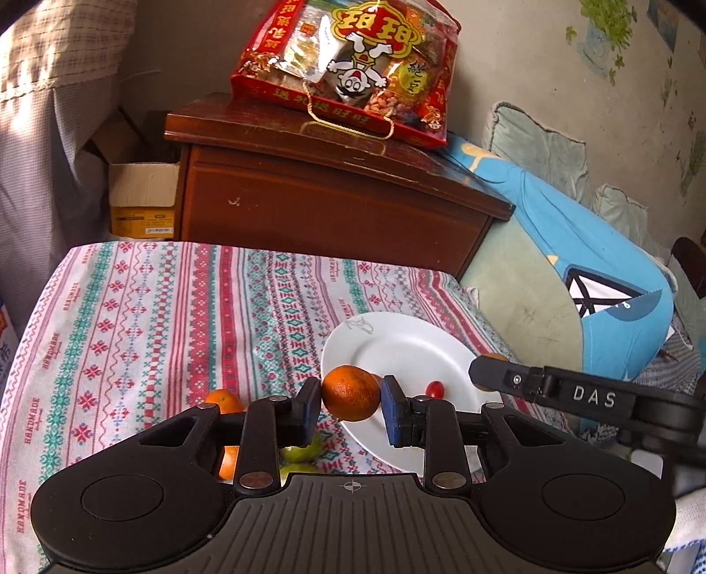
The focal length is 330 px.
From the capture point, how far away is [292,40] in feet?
1.33

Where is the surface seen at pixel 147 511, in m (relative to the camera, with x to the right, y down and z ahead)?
(-0.038, 0.038, 0.043)

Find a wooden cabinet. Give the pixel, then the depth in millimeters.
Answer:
(318, 194), 382 millimeters

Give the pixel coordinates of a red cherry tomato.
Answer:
(435, 389)

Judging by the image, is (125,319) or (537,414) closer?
(125,319)

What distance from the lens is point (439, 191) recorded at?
1.326ft

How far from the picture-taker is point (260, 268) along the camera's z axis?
1.254 ft

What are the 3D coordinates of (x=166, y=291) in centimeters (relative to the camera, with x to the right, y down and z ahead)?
(-19.7, -1.5, 30.5)

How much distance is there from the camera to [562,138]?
2.457 feet

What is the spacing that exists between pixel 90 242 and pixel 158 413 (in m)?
0.41

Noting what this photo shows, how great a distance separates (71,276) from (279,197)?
0.26 m

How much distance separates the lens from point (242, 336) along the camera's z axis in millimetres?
295

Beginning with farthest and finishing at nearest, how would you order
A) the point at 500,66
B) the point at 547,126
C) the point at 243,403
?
the point at 547,126 > the point at 500,66 > the point at 243,403

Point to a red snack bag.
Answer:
(353, 66)

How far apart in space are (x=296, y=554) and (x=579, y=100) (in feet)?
4.01

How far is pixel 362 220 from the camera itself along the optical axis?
1.390 feet

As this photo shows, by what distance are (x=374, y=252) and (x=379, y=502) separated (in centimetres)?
42.6

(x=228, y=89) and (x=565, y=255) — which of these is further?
(x=228, y=89)

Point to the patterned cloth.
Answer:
[155, 318]

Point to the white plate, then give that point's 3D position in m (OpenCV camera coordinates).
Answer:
(406, 353), at (0.057, 0.053, 0.358)

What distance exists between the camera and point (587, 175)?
2.636 ft

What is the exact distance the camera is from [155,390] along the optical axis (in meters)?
0.21
